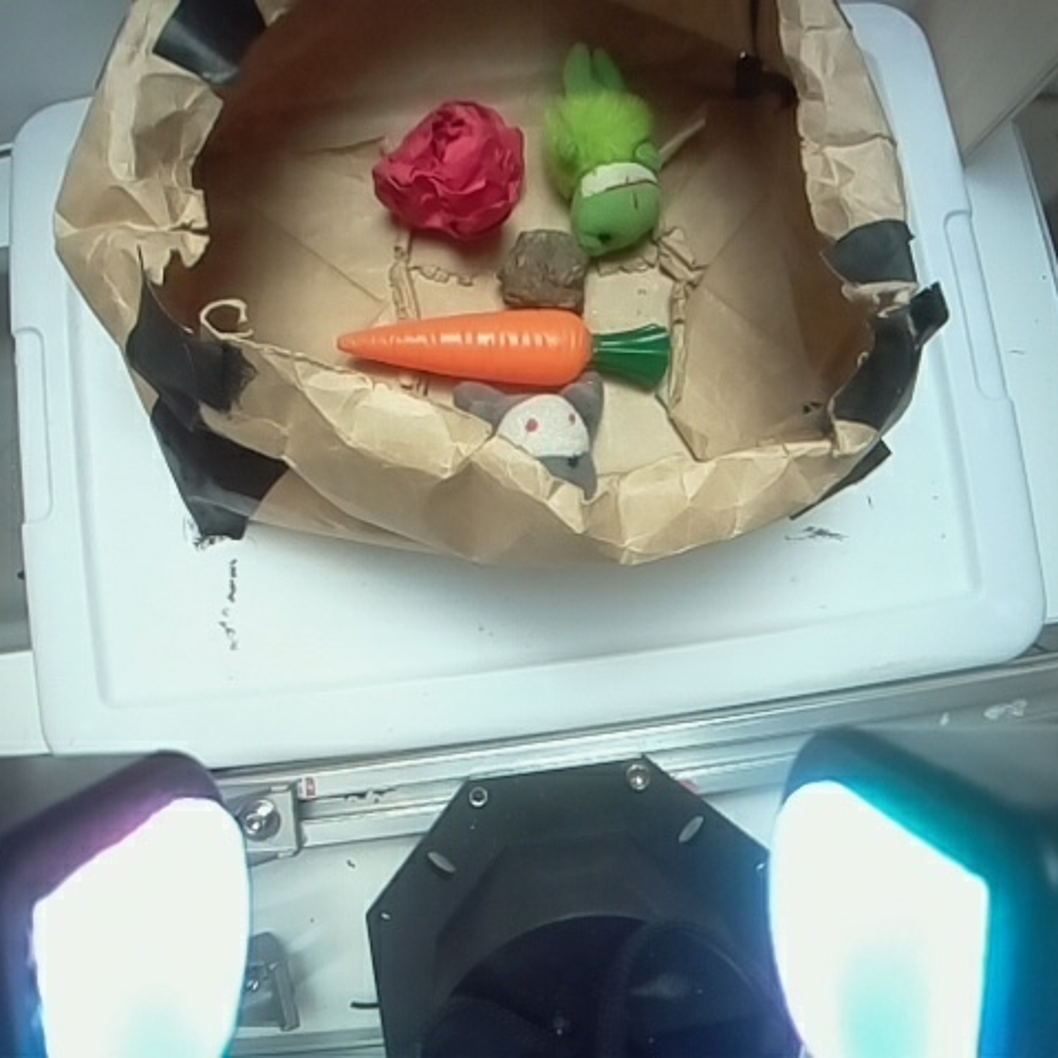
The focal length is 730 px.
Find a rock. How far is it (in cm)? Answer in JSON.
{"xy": [543, 272], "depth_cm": 27.9}
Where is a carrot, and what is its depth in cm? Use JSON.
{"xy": [479, 344], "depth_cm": 27.6}
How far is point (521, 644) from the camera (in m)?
0.289
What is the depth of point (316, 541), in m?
0.292
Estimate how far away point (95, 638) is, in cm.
29.0
